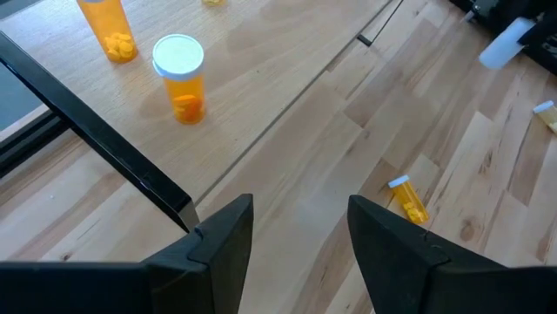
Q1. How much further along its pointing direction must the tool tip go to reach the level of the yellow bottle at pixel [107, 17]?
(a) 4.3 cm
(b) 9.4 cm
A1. b

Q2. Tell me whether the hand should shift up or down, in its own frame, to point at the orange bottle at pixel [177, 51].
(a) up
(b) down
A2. a

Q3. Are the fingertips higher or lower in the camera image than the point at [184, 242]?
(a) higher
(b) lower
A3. a

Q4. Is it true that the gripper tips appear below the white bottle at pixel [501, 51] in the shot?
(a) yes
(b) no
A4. a

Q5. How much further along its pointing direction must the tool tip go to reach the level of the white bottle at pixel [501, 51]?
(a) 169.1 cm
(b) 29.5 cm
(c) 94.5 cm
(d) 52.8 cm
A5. b

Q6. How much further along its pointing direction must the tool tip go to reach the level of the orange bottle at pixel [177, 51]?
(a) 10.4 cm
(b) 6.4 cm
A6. b

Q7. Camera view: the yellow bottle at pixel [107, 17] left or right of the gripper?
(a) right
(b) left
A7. b

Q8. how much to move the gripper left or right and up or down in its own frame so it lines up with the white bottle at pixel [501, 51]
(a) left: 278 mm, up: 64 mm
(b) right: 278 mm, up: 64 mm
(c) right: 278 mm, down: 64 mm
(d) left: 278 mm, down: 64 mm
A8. b

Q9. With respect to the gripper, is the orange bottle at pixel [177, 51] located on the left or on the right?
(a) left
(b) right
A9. a

